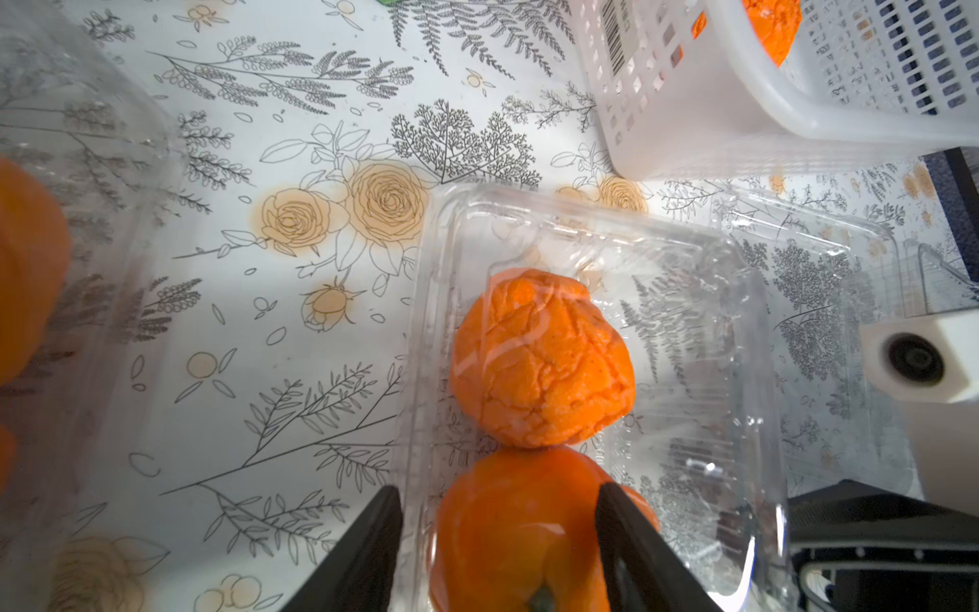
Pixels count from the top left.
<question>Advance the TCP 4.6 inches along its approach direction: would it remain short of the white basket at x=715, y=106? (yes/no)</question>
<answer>no</answer>
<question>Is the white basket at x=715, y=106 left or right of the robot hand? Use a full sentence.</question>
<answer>With respect to the fingers, the white basket at x=715, y=106 is located on the right.</answer>
